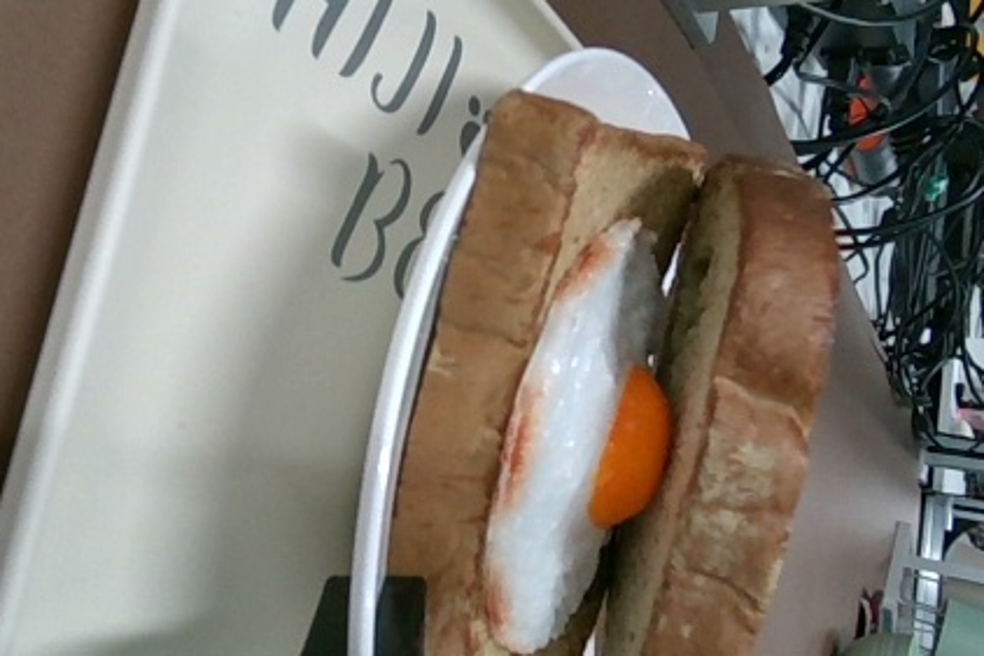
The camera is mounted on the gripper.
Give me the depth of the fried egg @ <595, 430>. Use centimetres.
~17cm
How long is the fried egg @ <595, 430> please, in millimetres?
~87mm
